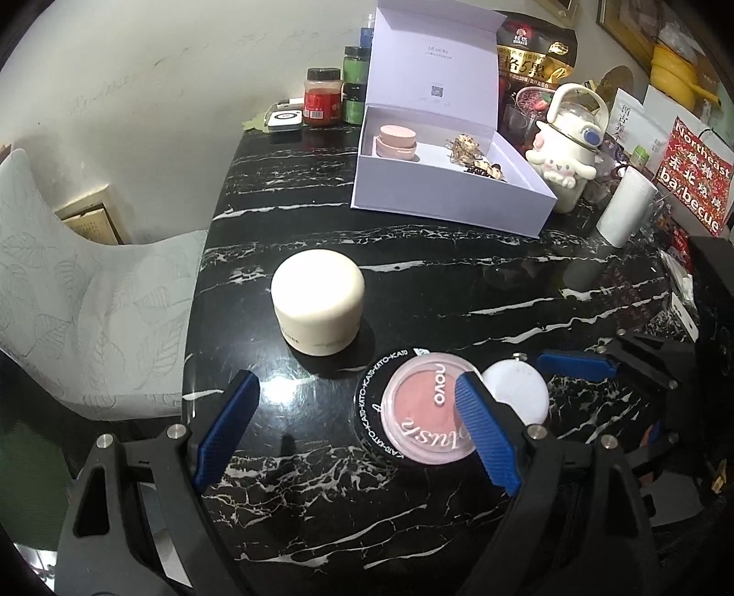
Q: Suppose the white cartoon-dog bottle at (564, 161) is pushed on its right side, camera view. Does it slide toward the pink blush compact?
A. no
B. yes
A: B
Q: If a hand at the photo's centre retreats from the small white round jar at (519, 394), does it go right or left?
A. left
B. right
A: A
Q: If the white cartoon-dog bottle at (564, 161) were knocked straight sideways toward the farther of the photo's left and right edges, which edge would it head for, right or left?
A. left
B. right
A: A
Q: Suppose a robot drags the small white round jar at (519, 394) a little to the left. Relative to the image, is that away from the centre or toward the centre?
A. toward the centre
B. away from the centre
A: A
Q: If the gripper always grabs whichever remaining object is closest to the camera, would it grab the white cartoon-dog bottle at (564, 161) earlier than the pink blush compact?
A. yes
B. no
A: B
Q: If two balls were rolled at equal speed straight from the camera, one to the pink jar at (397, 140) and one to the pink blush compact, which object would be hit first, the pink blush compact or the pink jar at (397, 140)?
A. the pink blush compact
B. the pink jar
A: A
